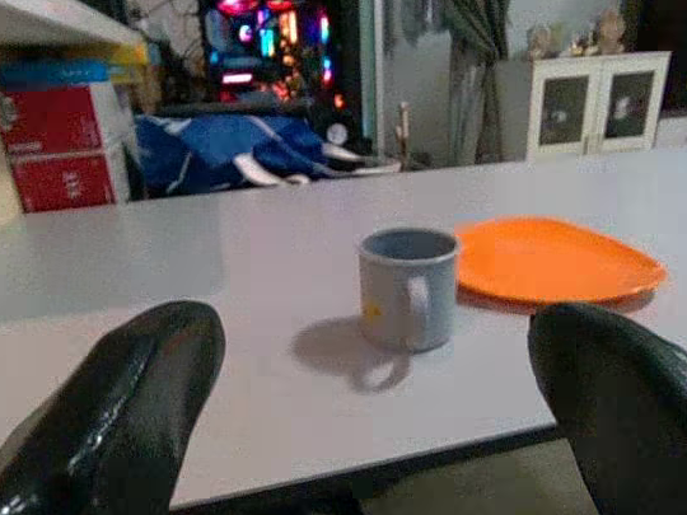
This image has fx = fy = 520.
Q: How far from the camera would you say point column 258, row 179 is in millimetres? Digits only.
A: 981
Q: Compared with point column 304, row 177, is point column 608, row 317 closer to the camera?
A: Yes.
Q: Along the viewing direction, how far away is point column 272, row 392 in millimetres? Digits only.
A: 350
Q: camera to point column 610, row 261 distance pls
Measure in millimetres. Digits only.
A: 520
